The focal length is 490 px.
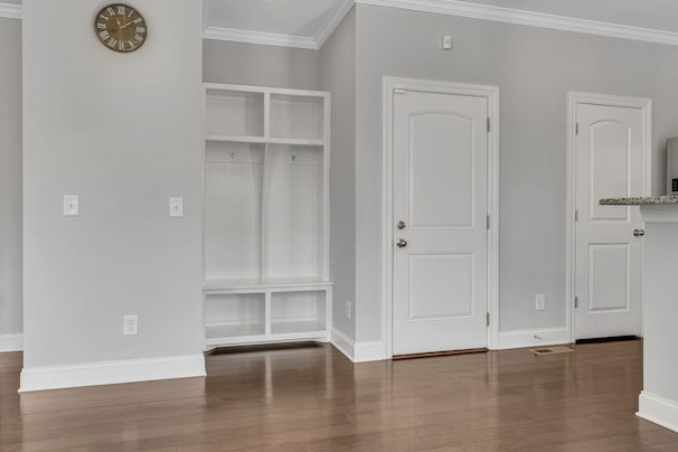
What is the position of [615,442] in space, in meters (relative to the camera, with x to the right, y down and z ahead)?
(1.30, 1.02, 2.29)

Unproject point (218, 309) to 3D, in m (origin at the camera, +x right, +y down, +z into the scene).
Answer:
(-1.06, 0.74, 4.37)

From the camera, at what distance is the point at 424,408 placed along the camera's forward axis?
273 cm

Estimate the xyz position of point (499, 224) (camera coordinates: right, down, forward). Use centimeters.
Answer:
(130, -1, 395)

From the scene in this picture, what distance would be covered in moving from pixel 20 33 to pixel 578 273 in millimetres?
5011

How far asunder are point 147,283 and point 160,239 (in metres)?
0.29

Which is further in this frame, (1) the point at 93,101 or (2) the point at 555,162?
(2) the point at 555,162

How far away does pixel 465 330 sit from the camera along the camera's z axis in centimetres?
388

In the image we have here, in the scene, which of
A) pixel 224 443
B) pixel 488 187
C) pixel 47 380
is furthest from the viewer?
pixel 488 187

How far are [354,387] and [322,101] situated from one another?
250 cm

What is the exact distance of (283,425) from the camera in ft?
8.20

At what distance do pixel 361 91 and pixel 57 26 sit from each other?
2.00m

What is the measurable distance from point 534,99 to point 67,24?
11.3 ft

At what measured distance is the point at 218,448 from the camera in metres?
2.25

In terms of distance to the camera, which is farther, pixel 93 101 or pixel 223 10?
pixel 223 10

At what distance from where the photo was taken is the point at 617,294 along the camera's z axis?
424 centimetres

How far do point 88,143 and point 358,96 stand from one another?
1.84 meters

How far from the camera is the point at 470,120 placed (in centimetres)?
387

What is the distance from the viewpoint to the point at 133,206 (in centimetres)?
317

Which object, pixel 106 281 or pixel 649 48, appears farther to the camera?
pixel 649 48

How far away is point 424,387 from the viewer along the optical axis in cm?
308

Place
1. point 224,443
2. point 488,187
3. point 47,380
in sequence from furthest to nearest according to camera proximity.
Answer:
point 488,187, point 47,380, point 224,443

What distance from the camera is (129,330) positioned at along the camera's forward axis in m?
3.18
